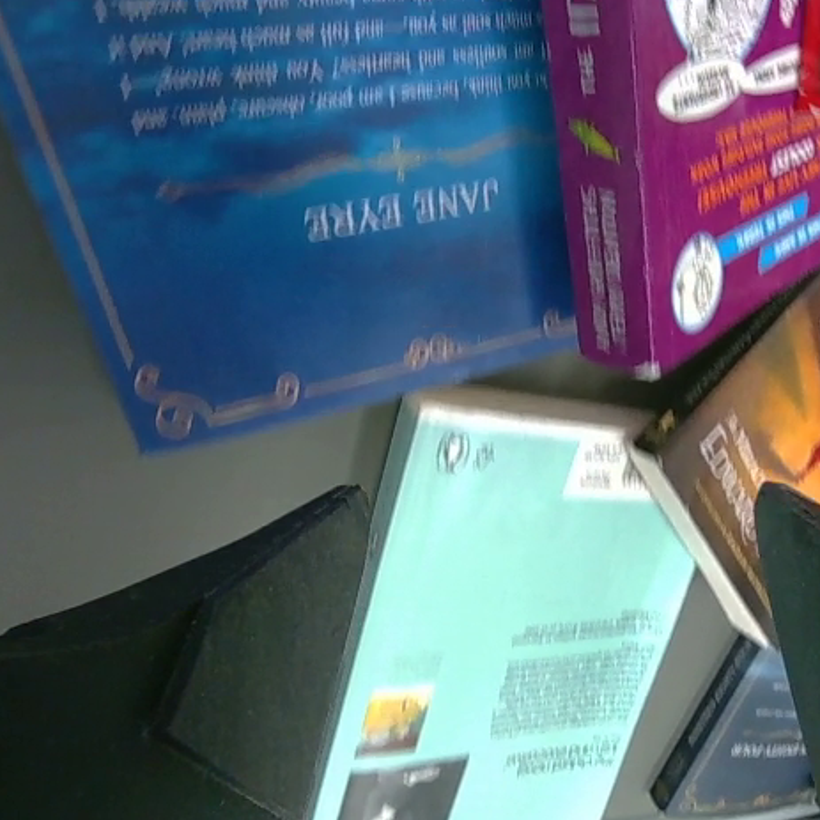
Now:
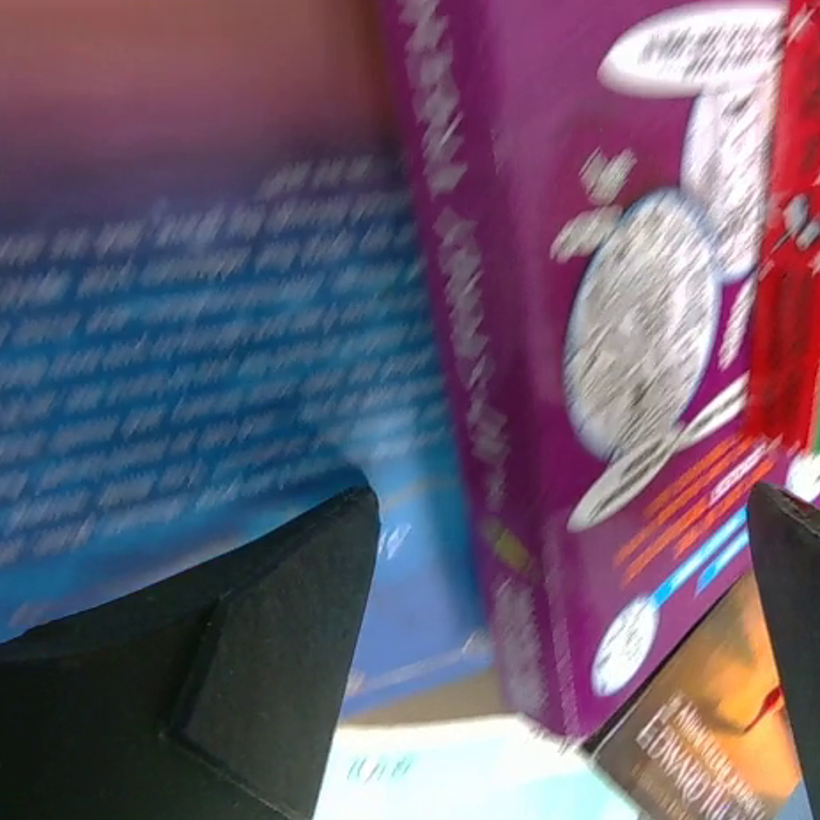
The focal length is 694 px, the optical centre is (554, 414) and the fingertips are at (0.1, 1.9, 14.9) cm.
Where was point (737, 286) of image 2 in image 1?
out of view
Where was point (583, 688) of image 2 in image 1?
[664, 302]
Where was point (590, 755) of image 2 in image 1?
[655, 460]
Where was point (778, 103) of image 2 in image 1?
out of view
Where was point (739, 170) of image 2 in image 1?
out of view
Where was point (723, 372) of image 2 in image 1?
[782, 28]
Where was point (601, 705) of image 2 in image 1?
[678, 338]
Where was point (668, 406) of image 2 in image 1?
[737, 32]
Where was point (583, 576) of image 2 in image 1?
[664, 175]
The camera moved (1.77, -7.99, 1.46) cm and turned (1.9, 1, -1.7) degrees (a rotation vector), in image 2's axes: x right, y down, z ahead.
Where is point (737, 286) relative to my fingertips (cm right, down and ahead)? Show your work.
In image 1: out of view, so can't triangulate
Depth: about 15.1 cm
Right of the camera = (x - centre x) * depth / focal length = (737 - 554) * 15.1 / 694 = 4.0 cm
Down from the camera = (y - centre y) * depth / focal length = (286 - 414) * 15.1 / 694 = -2.8 cm
From the fingertips = (right, down, depth) - fingertips = (4.0, -2.8, 15.1) - (0.1, 1.9, 14.9) = (3.9, -4.7, 0.2) cm
Would closing now pinch that exact spot? no
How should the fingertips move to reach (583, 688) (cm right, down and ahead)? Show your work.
In image 1: (664, 302)
Lens distortion: small
With the camera's turn undone = (664, 302) rotated by (-1.9, -1, 1.7) degrees = (654, 329)
Disparity in y = 329 - 688 = -359 px
Pixels from centre = 329 - 414 = -85 px
Depth = (focal length * move down - pixels from centre * move ahead) / disparity = (694 * (-7.99) - (-85) * 1.46) / (-359) = (-5545.06 - (-124.1)) / (-359) = -5420.96 / (-359) = 15.1 cm
Right of the camera = (x - centre x) * depth / focal length = (583 - 554) * 15.1 / 694 = 0.6 cm
Down from the camera = (y - centre y) * depth / focal length = (688 - 414) * 15.1 / 694 = 6.0 cm
From the fingertips = (right, down, depth) - fingertips = (0.6, 6.0, 15.1) - (0.1, 1.9, 14.9) = (0.5, 4.1, 0.2) cm
Would closing now pinch that exact spot? no
